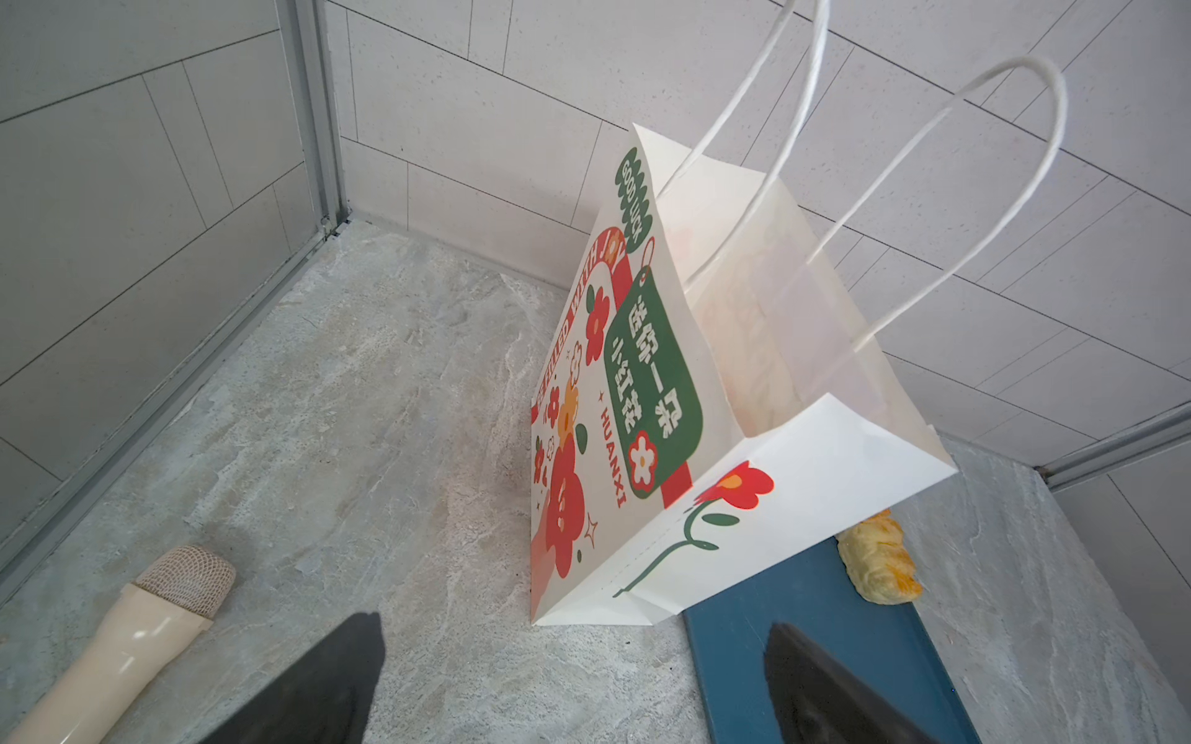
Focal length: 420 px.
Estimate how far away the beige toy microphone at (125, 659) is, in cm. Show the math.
Physical size ≈ 4.0 cm
Edge pixels: (96, 632), (148, 681)
Apparent size = √((148 − 96)² + (681 − 632)²) = 71 px
Depth = focal length × physical size / apparent size = 420 × 4.0 / 71 = 23.7 cm
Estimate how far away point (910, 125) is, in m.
0.433
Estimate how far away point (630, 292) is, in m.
0.229
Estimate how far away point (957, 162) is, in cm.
45.4
